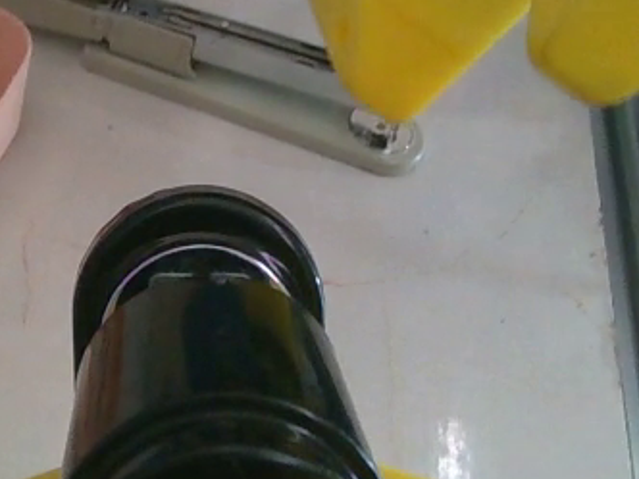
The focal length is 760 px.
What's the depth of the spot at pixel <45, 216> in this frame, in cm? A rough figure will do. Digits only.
27
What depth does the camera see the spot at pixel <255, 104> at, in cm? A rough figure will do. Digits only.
33
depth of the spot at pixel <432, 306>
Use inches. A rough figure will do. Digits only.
12
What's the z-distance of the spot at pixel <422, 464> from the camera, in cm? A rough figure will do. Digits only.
26
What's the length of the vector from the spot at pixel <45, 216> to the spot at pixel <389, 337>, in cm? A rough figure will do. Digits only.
14
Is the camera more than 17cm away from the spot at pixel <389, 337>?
yes
